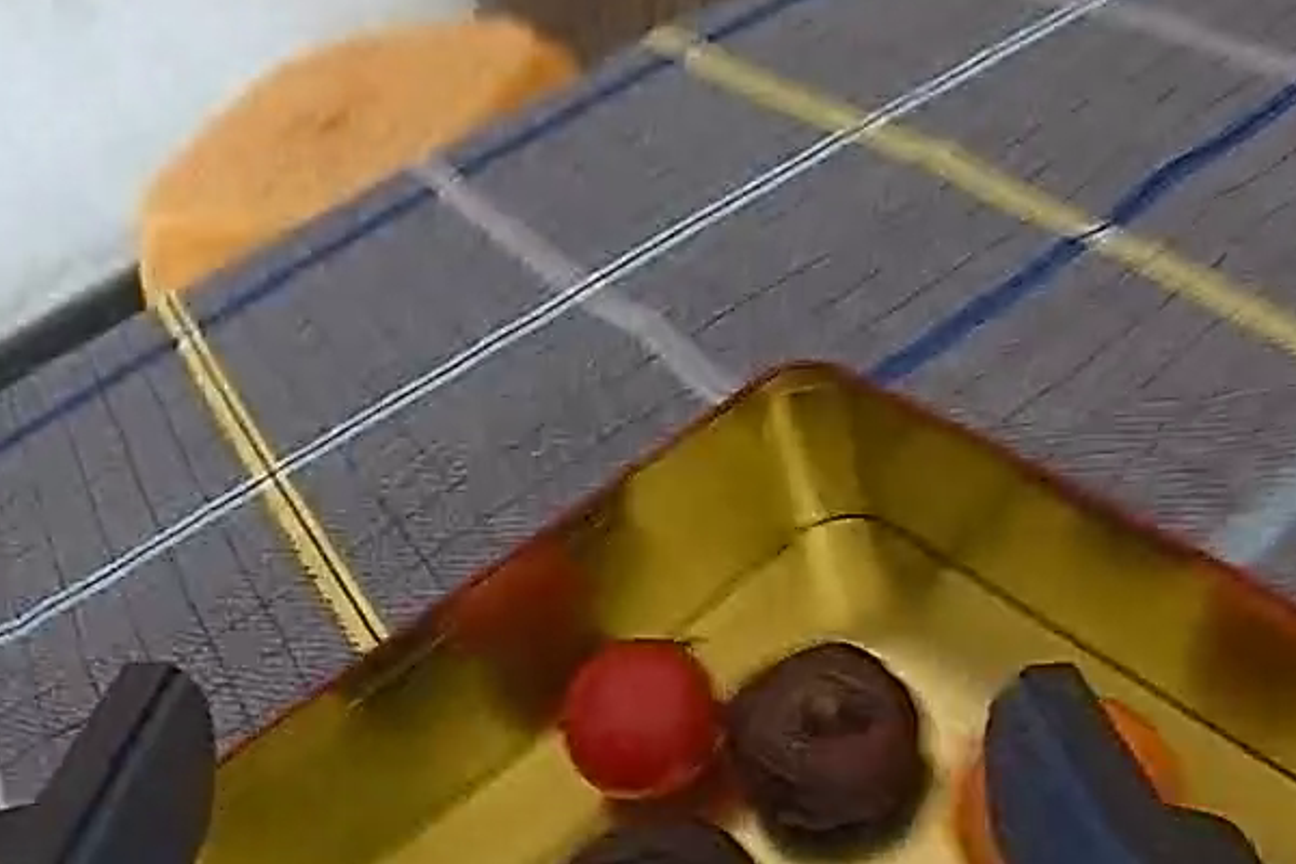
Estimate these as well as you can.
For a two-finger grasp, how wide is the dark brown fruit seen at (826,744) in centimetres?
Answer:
3.5 cm
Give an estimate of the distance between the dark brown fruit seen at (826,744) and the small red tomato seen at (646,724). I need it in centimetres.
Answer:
3.3 cm
